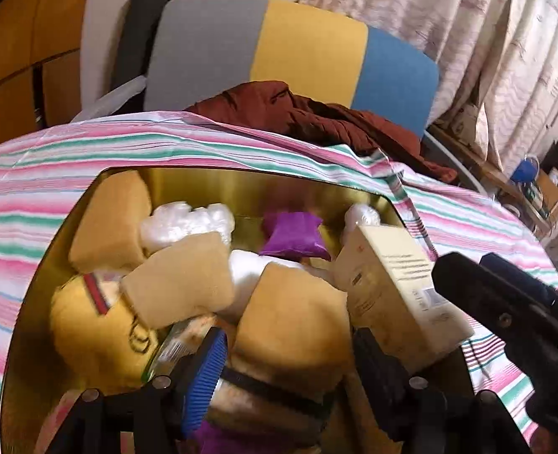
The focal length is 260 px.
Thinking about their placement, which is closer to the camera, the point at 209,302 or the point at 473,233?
the point at 209,302

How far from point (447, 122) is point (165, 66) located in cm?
136.4

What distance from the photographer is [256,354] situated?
4.33 inches

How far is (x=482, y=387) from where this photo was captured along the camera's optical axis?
15.0cm

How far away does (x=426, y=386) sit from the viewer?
0.200 ft

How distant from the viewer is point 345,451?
106mm

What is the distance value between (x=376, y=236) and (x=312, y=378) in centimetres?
9.7

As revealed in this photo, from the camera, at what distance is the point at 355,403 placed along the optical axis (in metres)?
0.122

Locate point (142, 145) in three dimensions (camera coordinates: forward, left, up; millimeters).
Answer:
(316, 192, 120)

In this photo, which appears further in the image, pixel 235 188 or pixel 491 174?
pixel 491 174

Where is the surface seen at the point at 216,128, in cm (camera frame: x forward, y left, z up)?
(38.7, 10.1, 16.2)

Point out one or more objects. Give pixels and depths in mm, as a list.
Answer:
- yellow plush toy (98, 330): 103 mm
- gold metal tin (253, 180): 223 mm
- cream box (395, 289): 132 mm

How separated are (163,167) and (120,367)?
6.20 inches

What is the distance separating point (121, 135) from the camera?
0.332 metres

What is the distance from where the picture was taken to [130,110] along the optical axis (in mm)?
778

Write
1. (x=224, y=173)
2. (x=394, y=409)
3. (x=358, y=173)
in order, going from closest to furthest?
(x=394, y=409) → (x=224, y=173) → (x=358, y=173)

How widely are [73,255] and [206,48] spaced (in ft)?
2.829

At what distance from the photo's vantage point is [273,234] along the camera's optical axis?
0.204m
